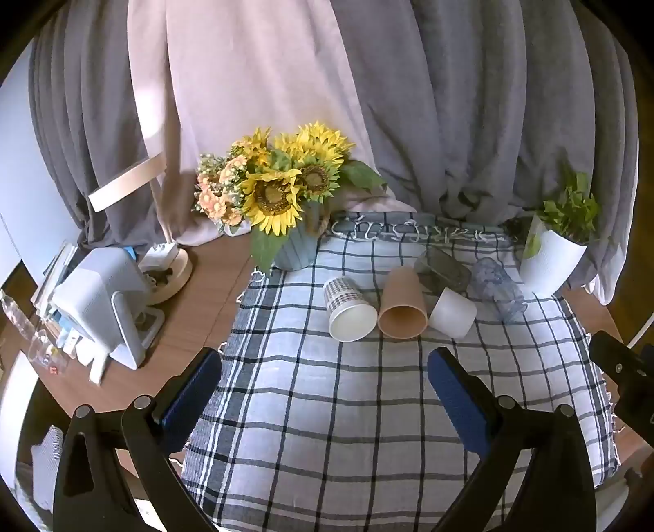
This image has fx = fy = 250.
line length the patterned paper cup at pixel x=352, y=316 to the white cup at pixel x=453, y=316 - 6.0 inches
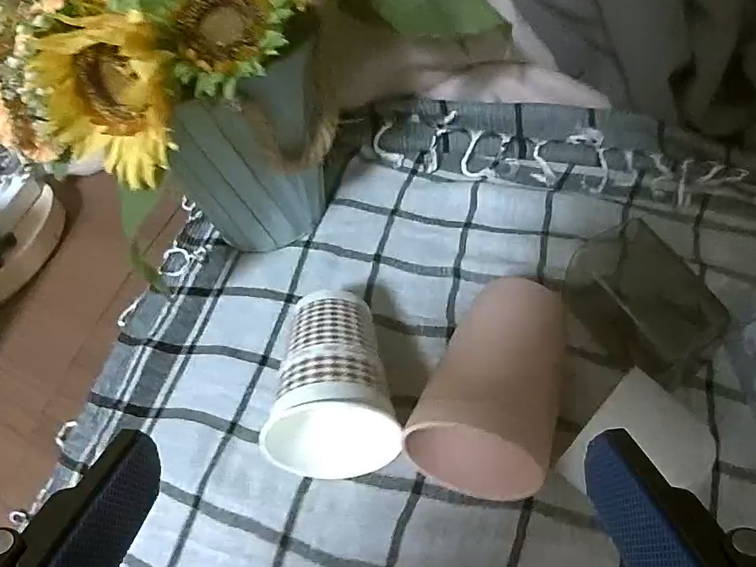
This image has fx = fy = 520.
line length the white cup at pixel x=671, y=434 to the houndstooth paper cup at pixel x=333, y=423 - 6.5 inches
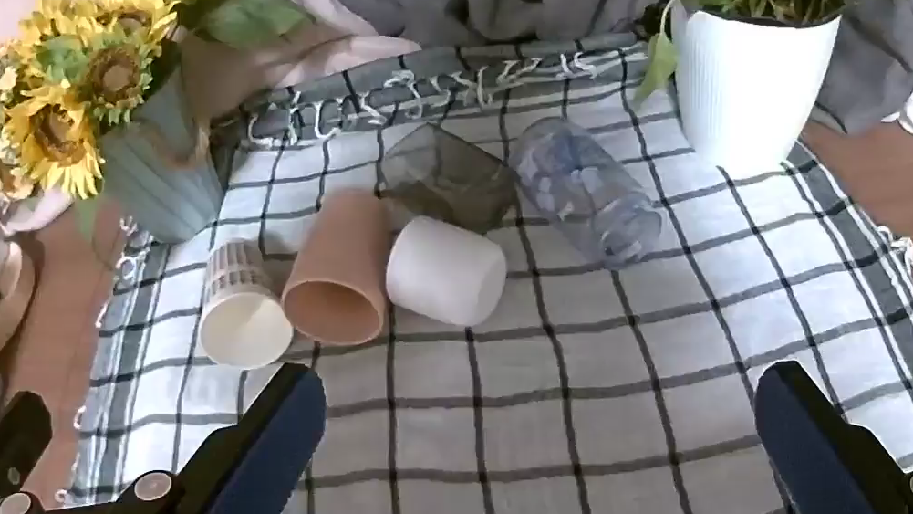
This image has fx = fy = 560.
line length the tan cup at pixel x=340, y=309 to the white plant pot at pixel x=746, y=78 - 13.8 inches
